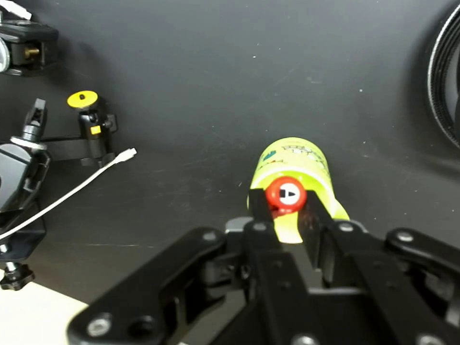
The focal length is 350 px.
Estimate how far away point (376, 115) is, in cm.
38.8
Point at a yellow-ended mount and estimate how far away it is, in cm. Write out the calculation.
Location: (82, 99)
Endpoints: (67, 99), (97, 99)
Size in pixels = 97 − 67 = 30 px
Physical size ≈ 3.6 cm
Distance from the camera = focal length × physical size ÷ size in pixels = 350 × 3.6 ÷ 30 = 42.0 cm
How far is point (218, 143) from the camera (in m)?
0.44
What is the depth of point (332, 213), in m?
0.34
